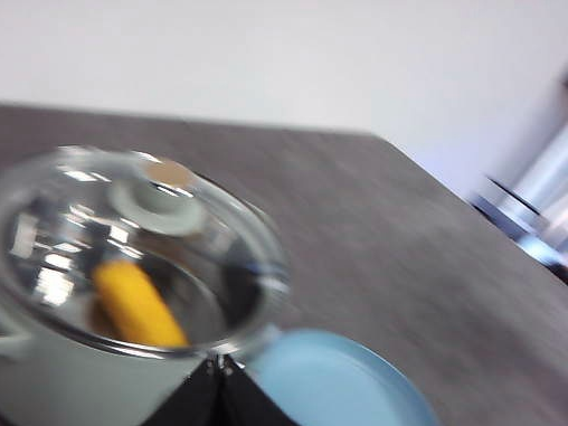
the corn @ (140, 305) lateral offset relative to the gripper	Left 0.063 meters
the steamer @ (100, 337) lateral offset relative to the gripper	Left 0.069 meters
fingers to the steamer @ (100, 337) forward along the approach axis	0.150 meters
